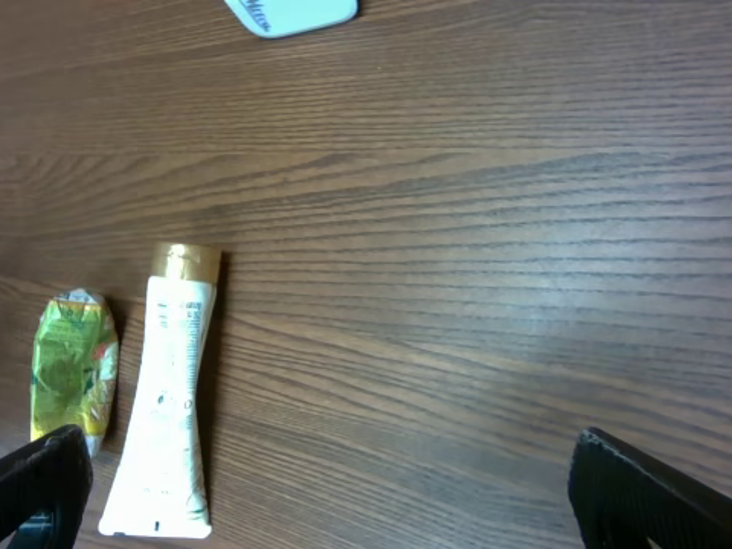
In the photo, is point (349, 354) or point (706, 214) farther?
point (349, 354)

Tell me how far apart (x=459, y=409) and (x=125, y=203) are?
1.051ft

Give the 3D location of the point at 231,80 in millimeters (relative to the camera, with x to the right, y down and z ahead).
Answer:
(-107, -154, 383)

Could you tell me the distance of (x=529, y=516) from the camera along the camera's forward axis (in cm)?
27.8

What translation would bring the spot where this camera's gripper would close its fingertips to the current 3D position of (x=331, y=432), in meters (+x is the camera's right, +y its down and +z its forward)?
(-0.015, 0.069, 0.230)

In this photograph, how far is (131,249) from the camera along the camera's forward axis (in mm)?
405

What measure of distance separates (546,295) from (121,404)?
1.106 feet

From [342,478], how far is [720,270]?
241 mm

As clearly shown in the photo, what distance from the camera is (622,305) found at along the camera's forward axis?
0.272 metres

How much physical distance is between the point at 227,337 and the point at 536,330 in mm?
212

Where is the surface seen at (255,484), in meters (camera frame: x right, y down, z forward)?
(-0.078, 0.147, 0.342)

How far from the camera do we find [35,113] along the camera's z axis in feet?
1.549

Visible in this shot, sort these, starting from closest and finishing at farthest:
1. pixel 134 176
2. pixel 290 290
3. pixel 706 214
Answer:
pixel 706 214, pixel 290 290, pixel 134 176

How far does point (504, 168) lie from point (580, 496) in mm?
235

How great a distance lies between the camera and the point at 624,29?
0.934 feet

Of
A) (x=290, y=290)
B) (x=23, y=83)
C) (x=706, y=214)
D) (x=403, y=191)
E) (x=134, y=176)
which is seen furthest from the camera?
(x=23, y=83)

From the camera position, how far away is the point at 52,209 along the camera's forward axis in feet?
1.470

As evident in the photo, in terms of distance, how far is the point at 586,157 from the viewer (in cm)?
28.6

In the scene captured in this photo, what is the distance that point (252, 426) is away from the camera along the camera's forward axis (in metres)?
0.347

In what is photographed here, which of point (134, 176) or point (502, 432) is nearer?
point (502, 432)

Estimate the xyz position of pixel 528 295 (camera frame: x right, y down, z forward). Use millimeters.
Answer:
(92, 12, 290)

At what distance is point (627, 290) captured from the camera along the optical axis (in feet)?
0.893

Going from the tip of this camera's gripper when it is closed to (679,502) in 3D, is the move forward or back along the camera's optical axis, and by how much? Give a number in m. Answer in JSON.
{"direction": "back", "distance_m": 0.025}

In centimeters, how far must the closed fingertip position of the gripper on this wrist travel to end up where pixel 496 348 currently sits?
21.5

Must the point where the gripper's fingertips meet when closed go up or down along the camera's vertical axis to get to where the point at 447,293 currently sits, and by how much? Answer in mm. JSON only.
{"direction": "up", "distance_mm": 23}

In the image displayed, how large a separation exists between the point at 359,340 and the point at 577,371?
12.8cm

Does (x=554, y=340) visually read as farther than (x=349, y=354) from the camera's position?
No
